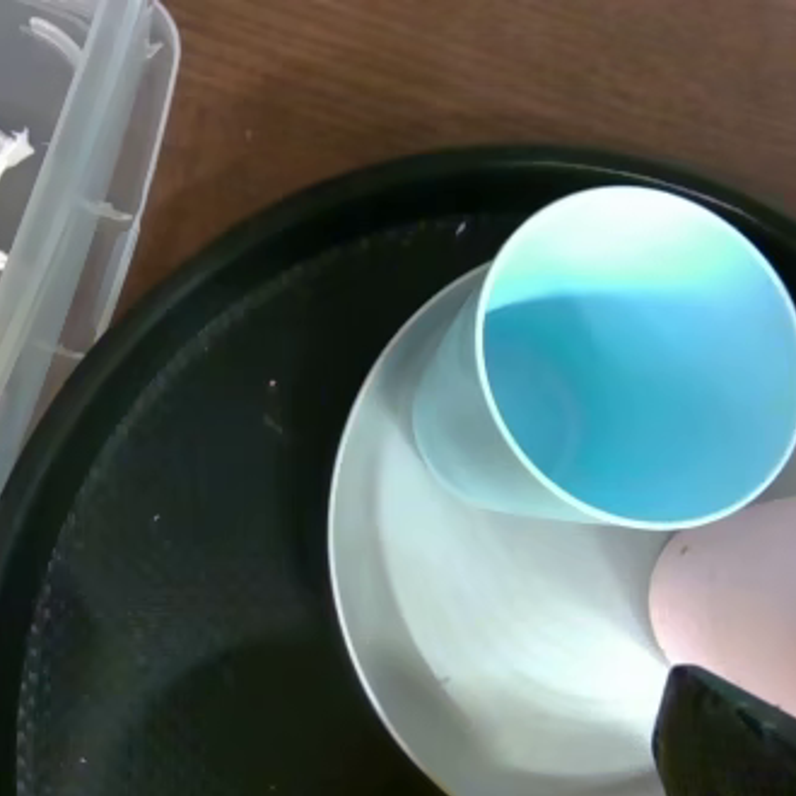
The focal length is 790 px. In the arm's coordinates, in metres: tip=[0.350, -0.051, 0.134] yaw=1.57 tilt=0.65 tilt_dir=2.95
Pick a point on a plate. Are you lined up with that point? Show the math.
Plate: at (510, 664)
Going straight down, the gripper lands at: (211, 635)
Offset right in the image ≈ 0.093 m
Offset up in the image ≈ -0.009 m
Image right, in the arm's axes = (cos(yaw), sin(yaw)) = (cos(1.57), sin(1.57)) = (0.001, 1.000)
Image up, in the arm's axes = (-sin(yaw), cos(yaw)) = (-1.000, 0.001)
Move = offset right × image right + offset up × image up = 0.093 × (0.001, 1.000) + (-0.009) × (-1.000, 0.001) = (0.009, 0.093) m
New position = tip + move = (0.350, -0.051) + (0.009, 0.093) = (0.359, 0.042) m
Length of the move = √(0.009² + 0.093²) = 0.093 m
Lined up (within 0.02 m)? 0.093 ≥ 0.02, so no
